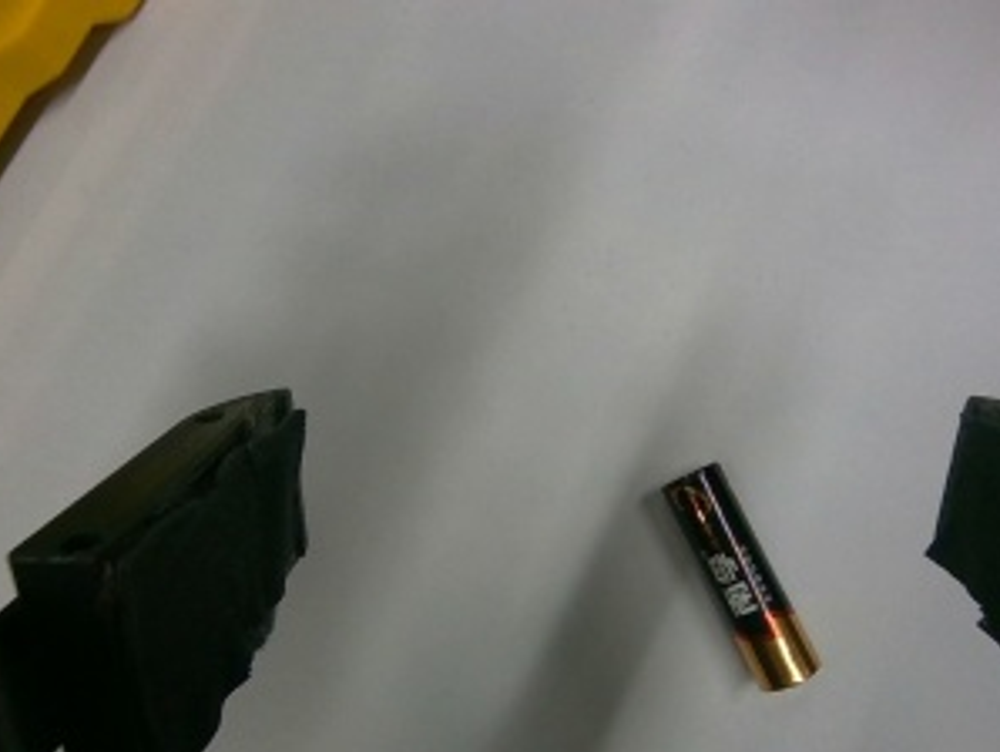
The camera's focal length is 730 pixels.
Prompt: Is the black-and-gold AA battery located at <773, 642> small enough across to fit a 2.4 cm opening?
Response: yes

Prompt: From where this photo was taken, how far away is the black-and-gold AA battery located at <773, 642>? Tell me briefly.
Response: Roughly 15 cm.

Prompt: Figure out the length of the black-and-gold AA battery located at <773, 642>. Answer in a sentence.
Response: That's around 5 cm.

